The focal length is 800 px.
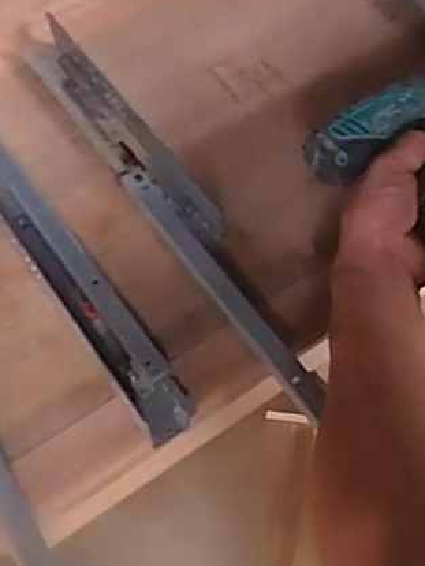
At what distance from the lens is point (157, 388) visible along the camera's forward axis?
1.766ft

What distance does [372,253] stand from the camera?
52.7 cm

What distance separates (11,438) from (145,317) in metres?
0.121

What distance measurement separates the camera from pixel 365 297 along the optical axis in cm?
51.3

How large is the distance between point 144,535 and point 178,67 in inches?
34.95

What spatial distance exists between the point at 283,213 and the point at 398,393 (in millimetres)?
217

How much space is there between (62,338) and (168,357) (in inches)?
3.08

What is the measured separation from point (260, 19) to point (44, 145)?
0.237 m

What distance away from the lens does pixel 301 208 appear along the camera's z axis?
2.073 ft

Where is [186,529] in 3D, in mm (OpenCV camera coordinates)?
(-43, 418, 1361)

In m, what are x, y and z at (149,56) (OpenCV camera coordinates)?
(-0.054, -0.196, 0.698)

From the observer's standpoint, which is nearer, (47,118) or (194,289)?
(194,289)

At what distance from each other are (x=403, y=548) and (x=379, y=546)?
1.2cm

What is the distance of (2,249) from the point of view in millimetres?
625

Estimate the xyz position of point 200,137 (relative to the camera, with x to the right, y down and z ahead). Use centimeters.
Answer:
(-1.0, -12.2, 67.3)

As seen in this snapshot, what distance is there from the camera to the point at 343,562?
36.5 cm

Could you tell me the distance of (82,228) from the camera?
0.619 m

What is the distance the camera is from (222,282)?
57.4cm

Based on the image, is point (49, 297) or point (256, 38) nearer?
point (49, 297)

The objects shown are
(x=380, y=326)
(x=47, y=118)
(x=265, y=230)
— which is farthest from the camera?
(x=47, y=118)

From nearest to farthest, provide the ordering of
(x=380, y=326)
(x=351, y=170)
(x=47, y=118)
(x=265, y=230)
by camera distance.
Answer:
(x=380, y=326), (x=351, y=170), (x=265, y=230), (x=47, y=118)

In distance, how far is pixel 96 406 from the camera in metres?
0.548

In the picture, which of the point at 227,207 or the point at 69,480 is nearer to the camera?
the point at 69,480
